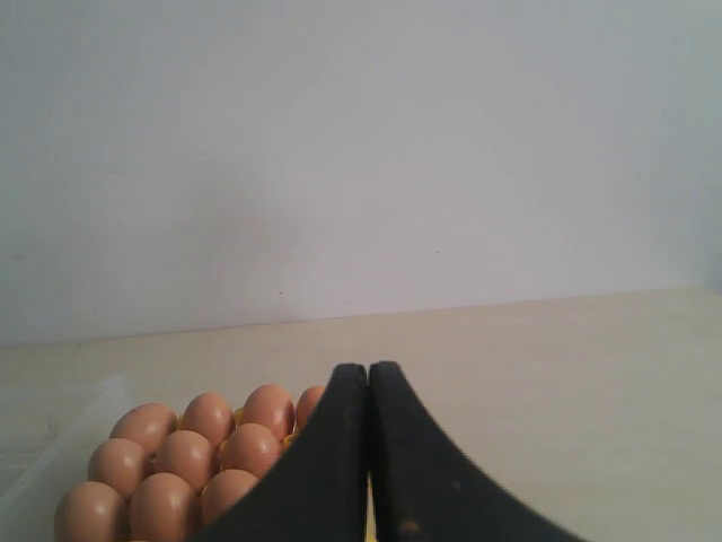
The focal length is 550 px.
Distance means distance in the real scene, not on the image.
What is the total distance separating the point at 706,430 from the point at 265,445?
35.8 centimetres

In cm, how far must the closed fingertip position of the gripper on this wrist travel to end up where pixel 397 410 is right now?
2.8

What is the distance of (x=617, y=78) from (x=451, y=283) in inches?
12.02

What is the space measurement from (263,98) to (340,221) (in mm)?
171

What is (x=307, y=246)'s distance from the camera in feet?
2.309

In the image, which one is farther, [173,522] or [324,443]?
[173,522]

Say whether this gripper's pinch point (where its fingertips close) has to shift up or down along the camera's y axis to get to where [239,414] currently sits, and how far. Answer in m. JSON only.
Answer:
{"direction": "down", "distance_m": 0.100}

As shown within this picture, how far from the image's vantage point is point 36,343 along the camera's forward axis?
755 mm

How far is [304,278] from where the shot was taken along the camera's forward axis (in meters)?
0.720

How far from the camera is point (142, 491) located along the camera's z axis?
0.350 meters

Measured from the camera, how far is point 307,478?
7.5 centimetres

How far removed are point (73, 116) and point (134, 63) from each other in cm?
9.8

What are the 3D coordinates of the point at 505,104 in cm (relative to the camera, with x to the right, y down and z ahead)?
(16.8, -16.7, 64.0)

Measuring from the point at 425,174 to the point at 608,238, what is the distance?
245 millimetres

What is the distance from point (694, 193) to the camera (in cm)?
67.7

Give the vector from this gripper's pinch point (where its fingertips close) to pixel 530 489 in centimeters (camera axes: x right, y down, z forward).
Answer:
(12.6, 14.4, 29.6)

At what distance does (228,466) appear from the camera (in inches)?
15.29

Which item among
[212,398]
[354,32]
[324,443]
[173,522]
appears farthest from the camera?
[354,32]

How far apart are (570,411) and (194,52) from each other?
1.749 ft

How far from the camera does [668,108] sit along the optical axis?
64.1cm

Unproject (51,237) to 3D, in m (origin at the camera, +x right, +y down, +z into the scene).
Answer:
(-0.384, -0.015, 0.701)

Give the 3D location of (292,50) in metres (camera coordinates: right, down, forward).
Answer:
(-0.074, -0.221, 0.620)

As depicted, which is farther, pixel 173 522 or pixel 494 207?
pixel 494 207

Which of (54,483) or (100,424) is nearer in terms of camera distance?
(54,483)

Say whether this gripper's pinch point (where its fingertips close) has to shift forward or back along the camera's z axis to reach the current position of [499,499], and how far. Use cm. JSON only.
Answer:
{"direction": "back", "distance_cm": 5.1}

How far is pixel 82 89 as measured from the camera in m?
0.637

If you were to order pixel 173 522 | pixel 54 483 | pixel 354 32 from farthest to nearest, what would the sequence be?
pixel 354 32 → pixel 54 483 → pixel 173 522
